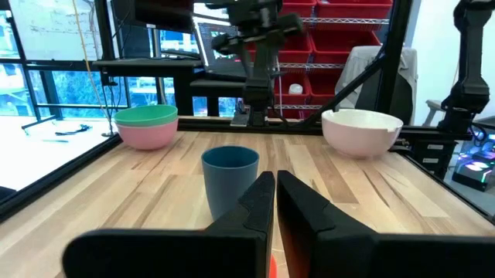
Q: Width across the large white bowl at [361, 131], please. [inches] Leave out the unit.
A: 6.3
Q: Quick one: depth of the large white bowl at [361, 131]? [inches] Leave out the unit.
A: 21.1
